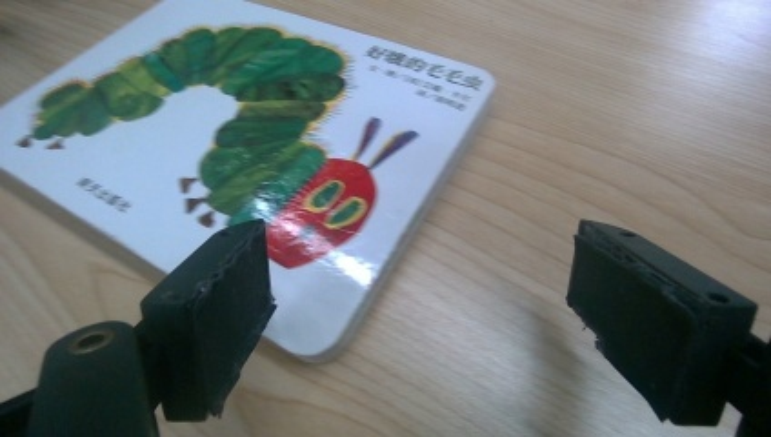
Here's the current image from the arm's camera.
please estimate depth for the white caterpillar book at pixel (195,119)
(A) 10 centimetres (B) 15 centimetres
(B) 15 centimetres

